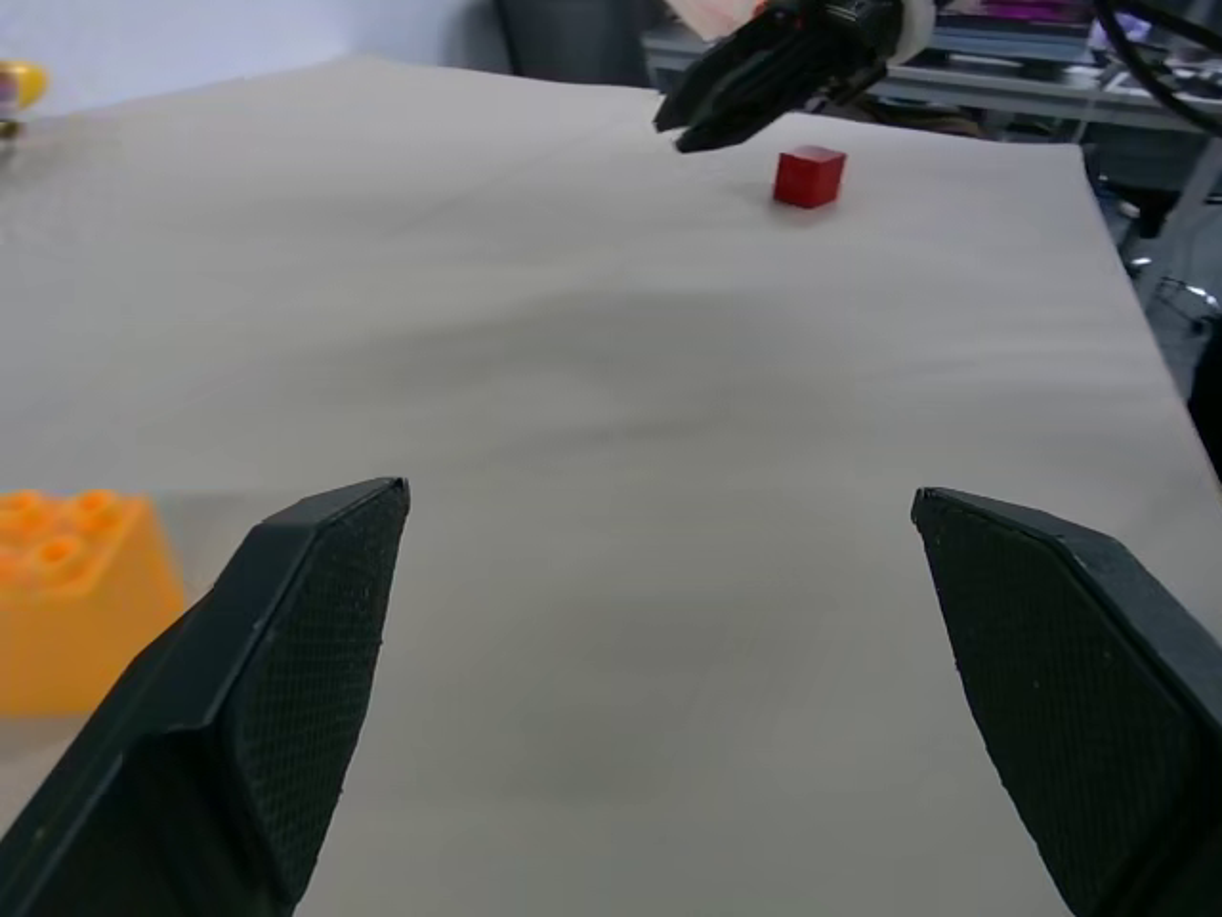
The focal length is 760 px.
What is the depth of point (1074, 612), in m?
0.069
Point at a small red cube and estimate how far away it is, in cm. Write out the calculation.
Pixel: (806, 176)
Edges: (775, 170), (841, 184)
Apparent size = √((841 − 775)² + (184 − 170)²) = 67 px
True size ≈ 4.5 cm
Depth = focal length × true size ÷ apparent size = 760 × 4.5 ÷ 67 = 51.0 cm
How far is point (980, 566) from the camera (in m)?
0.087
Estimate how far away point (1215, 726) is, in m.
0.056
